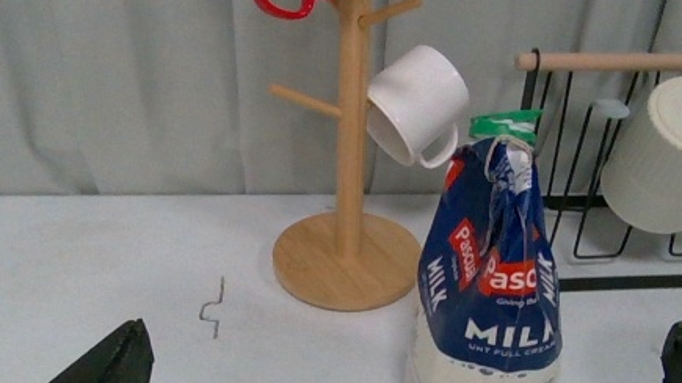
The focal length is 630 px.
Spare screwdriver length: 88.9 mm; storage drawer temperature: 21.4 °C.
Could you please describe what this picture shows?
A wooden mug tree holding a white mug and a partly visible red item stands on a white surface beside a milk container with a blue label, with a black wire rack holding a white object to the right and a pale grey curtain behind.
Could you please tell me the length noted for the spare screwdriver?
The spare screwdriver's noted length is 88.9 mm.
How far should the end effector advance along its axis to be level with the milk near (488, 327)? Reply in plain English.
About 13.2 centimeters, forward only.
Which way should you move, and how far in each direction, so you point directly at the milk near (488, 327)? Reply in plain English.
Shift it 5.7 centimeters to the right and 11.8 centimeters down.
